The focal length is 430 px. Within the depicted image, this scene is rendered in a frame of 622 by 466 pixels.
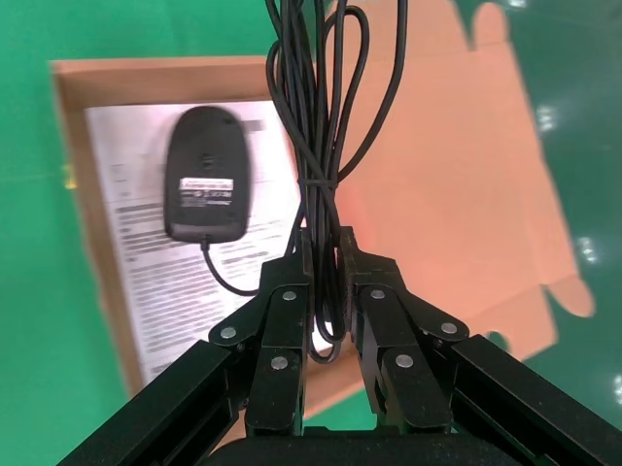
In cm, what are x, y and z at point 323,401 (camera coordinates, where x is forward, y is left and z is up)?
(29.6, -0.8, -11.8)

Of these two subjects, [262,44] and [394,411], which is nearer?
[394,411]

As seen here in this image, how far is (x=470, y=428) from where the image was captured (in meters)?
0.095

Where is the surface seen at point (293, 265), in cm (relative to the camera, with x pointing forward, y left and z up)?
(13.1, 0.6, -1.0)

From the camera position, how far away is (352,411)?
13.07 inches

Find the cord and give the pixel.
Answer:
(320, 116)

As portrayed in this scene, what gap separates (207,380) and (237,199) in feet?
0.784

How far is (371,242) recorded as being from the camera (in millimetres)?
332

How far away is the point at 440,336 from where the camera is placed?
9.8cm

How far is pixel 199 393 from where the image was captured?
8.4cm

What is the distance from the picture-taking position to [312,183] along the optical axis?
0.138 meters

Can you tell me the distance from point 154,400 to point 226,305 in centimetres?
24.8

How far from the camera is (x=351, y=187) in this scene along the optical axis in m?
0.334

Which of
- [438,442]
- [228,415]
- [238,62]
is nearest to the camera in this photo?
[438,442]

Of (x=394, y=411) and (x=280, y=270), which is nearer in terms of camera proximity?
(x=394, y=411)

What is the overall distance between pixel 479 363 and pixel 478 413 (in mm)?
11

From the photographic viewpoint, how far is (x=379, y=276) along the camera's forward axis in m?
0.124
